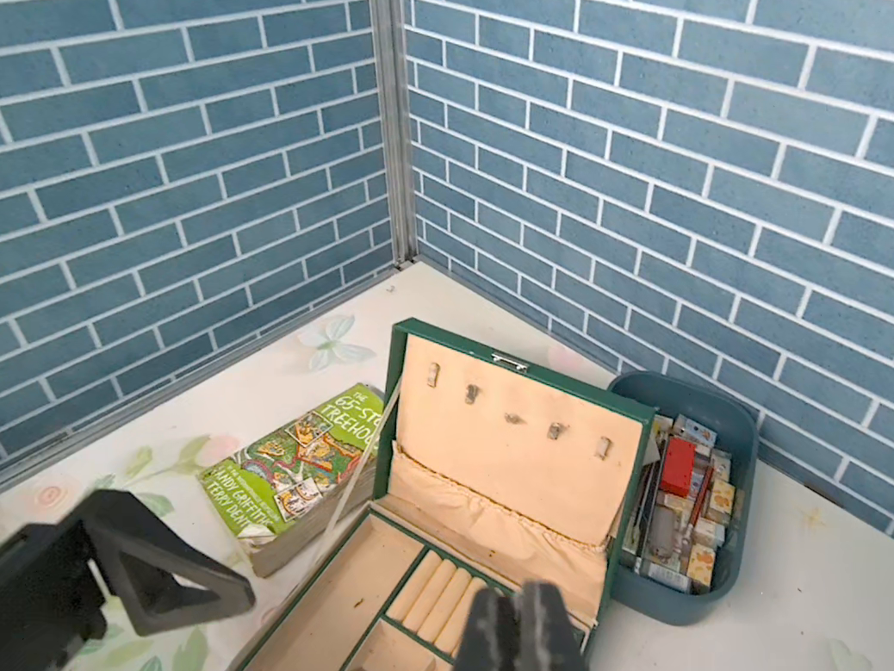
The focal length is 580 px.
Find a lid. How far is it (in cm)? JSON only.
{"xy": [508, 447], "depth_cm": 51.0}
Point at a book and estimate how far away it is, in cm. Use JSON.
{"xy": [273, 487], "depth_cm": 58.8}
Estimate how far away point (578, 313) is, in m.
0.825
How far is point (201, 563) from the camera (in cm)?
27.1
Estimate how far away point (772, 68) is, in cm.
52.7
